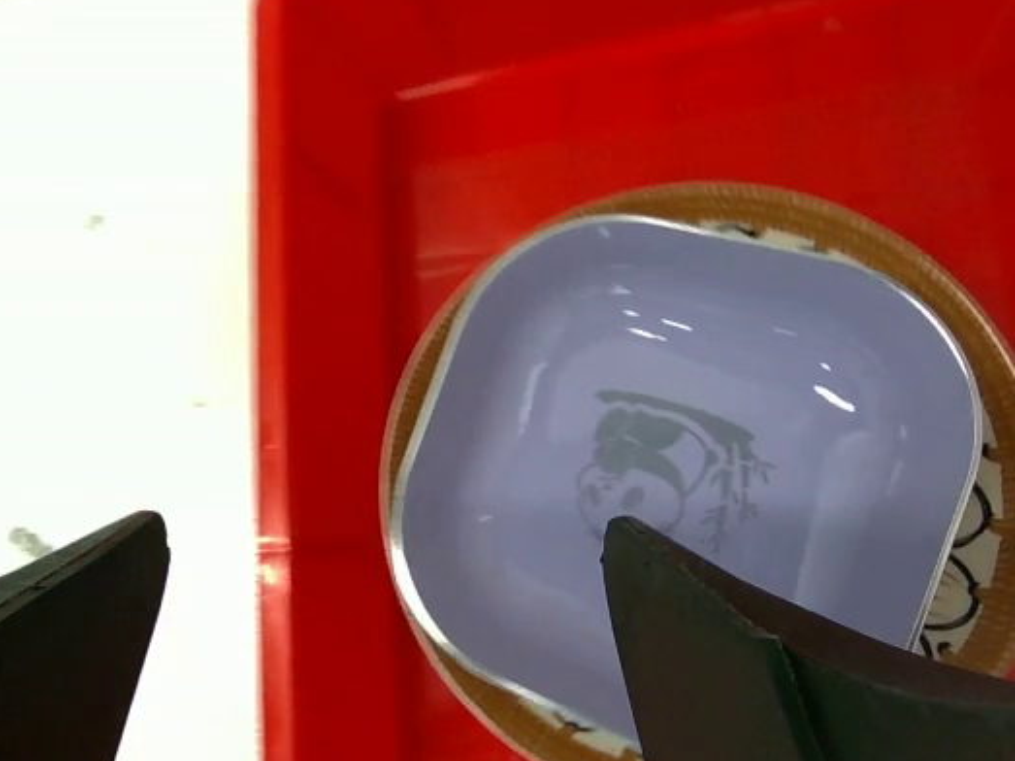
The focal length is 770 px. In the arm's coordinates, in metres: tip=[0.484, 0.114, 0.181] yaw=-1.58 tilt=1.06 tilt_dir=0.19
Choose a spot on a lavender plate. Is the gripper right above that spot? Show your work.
Lavender plate: at (763, 400)
Where the gripper would land: (505, 543)
Gap right in the image: about 0.081 m
Gap up in the image: about 0.043 m
Image right, in the arm's axes = (cos(yaw), sin(yaw)) = (cos(-1.58), sin(-1.58)) = (-0.009, -1.000)
Image up, in the arm's axes = (-sin(yaw), cos(yaw)) = (1.000, -0.009)
Move = gap right * image right + gap up * image up = 0.081 * (-0.009, -1.000) + 0.043 * (1.000, -0.009) = (0.042, -0.081) m
New position = tip + move = (0.484, 0.114) + (0.042, -0.081) = (0.526, 0.033) m
Length of the move = sqrt(0.042^2 + (-0.081)^2) = 0.091 m
Lined up (within 0.02 m)? 0.091 >= 0.02, so no
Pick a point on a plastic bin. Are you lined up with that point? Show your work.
Plastic bin: at (443, 111)
Where the gripper would land: (505, 543)
Gap right in the image: about -0.034 m
Gap up in the image: about 0.186 m
Image right, in the arm's axes = (cos(yaw), sin(yaw)) = (cos(-1.58), sin(-1.58)) = (-0.009, -1.000)
Image up, in the arm's axes = (-sin(yaw), cos(yaw)) = (1.000, -0.009)
Move = gap right * image right + gap up * image up = -0.034 * (-0.009, -1.000) + 0.186 * (1.000, -0.009) = (0.186, 0.032) m
New position = tip + move = (0.484, 0.114) + (0.186, 0.032) = (0.670, 0.146) m
Length of the move = sqrt(0.186^2 + 0.032^2) = 0.189 m
Lined up (within 0.02 m)? 0.189 >= 0.02, so no
